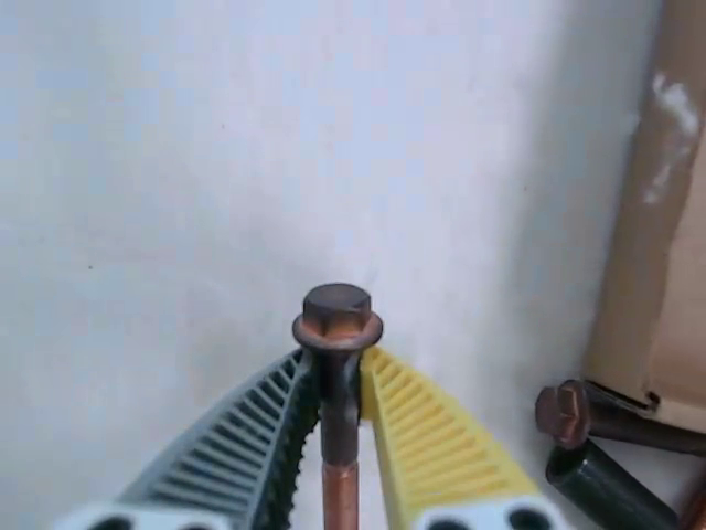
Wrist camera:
(1) Where along the depth axis is the spot at (374, 207), counting from the camera? Tell me briefly.
Solution: I'd estimate 6.8in.
(2) So how far away from us is the spot at (510, 409) in this picture? Tell me briefly.
Solution: Roughly 6.5in.
(3) In this picture, how far from the camera is the bolt located at (337, 320)? Tell me briefly.
Solution: 4.6in.
(4) The spot at (534, 415) is less than 4.3in from camera, true? Answer yes or no.
Solution: No.
